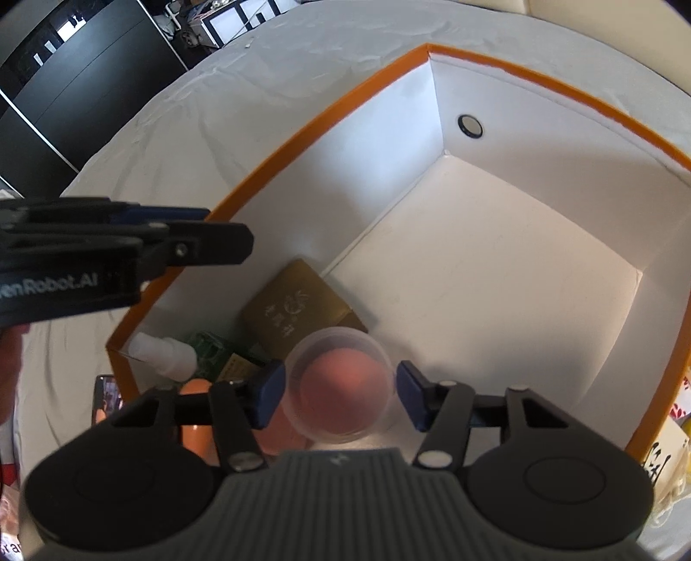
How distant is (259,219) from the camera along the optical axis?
18.0 cm

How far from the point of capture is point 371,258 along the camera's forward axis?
24.6cm

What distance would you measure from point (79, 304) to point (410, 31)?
0.621 m

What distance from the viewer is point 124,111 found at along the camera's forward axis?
1.302 metres

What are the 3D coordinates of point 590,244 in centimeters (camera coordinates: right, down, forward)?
(18.7, -3.6, 19.3)

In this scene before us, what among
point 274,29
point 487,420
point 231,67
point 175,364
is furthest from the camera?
point 274,29

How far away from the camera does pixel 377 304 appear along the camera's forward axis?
9.00 inches

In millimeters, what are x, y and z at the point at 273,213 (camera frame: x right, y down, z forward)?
(-42, -46, 186)

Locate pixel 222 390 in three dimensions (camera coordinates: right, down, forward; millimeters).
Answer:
(-35, 29, 87)

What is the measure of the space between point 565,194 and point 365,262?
16.5 cm

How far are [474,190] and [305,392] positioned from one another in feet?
0.684

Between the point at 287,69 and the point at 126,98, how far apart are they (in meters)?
1.517

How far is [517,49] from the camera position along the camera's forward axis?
0.325 m

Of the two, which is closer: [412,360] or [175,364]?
[175,364]

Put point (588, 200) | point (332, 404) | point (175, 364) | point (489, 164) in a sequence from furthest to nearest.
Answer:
point (489, 164)
point (588, 200)
point (175, 364)
point (332, 404)

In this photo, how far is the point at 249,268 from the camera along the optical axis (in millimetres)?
197

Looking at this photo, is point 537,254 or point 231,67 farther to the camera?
point 231,67

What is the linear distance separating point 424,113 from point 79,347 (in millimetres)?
498

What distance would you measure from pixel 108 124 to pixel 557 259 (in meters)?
2.072

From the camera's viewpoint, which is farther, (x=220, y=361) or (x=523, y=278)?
(x=523, y=278)

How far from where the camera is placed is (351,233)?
0.247 metres

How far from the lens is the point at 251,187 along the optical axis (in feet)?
0.537

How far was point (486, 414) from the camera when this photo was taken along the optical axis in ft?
0.254
